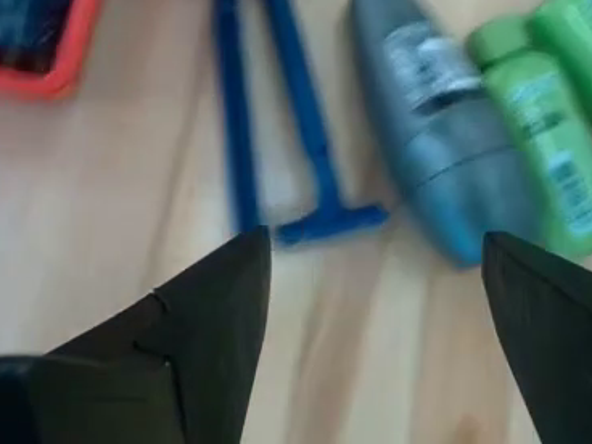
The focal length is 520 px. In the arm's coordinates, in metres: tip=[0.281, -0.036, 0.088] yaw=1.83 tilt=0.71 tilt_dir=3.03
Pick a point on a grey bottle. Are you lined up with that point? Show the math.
Grey bottle: pixel (457, 164)
Where the gripper would land if lowered straight down: (292, 279)
Gap right in the image ≈ 0.047 m
Gap up in the image ≈ 0.036 m
Image right, in the arm's axes = (cos(yaw), sin(yaw)) = (cos(1.83), sin(1.83)) = (-0.256, 0.967)
Image up, in the arm's axes = (-sin(yaw), cos(yaw)) = (-0.967, -0.256)
Move = gap right × image right + gap up × image up = 0.047 × (-0.256, 0.967) + 0.036 × (-0.967, -0.256) = (-0.047, 0.036) m
Target = tip + move = (0.281, -0.036) + (-0.047, 0.036) = (0.234, 0.000) m
Distance to move = √((-0.047)² + 0.036²) = 0.059 m
Lined up (within 0.02 m)? 0.059 ≥ 0.02, so no
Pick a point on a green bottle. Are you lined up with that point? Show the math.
Green bottle: pixel (525, 79)
Where the gripper would land if lowered straight down: (292, 279)
Gap right in the image ≈ 0.086 m
Gap up in the image ≈ 0.077 m
Image right, in the arm's axes = (cos(yaw), sin(yaw)) = (cos(1.83), sin(1.83)) = (-0.256, 0.967)
Image up, in the arm's axes = (-sin(yaw), cos(yaw)) = (-0.967, -0.256)
Move = gap right × image right + gap up × image up = 0.086 × (-0.256, 0.967) + 0.077 × (-0.967, -0.256) = (-0.096, 0.063) m
Target = tip + move = (0.281, -0.036) + (-0.096, 0.063) = (0.185, 0.027) m
Distance to move = √((-0.096)² + 0.063²) = 0.115 m
Lined up (within 0.02 m)? 0.115 ≥ 0.02, so no
